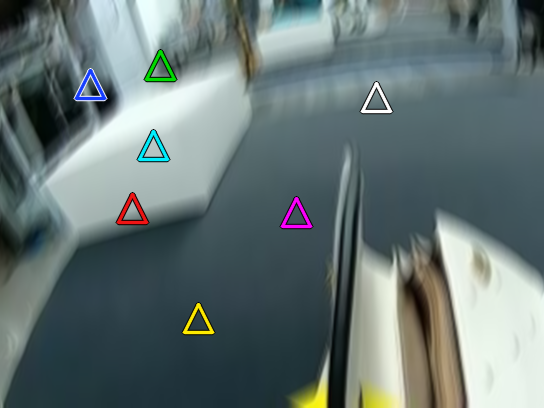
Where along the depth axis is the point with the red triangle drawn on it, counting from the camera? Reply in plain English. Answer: Estimated at 57.1 centimeters.
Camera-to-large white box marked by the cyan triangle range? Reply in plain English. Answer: Estimated at 50.6 centimeters.
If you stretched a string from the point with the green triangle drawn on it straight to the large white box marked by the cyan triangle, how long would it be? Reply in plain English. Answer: 503.3 centimeters
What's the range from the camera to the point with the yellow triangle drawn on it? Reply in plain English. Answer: That's 36.2 centimeters.
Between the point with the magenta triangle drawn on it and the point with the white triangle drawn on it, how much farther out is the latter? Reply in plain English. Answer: Close to 29.9 centimeters.
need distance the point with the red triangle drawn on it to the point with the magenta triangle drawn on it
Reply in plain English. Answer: Approximately 29.2 centimeters.
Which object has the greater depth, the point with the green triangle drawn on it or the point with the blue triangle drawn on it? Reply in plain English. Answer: The point with the green triangle drawn on it, by depth.
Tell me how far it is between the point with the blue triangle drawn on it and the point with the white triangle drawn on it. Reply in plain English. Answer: The distance is about 393.2 centimeters.
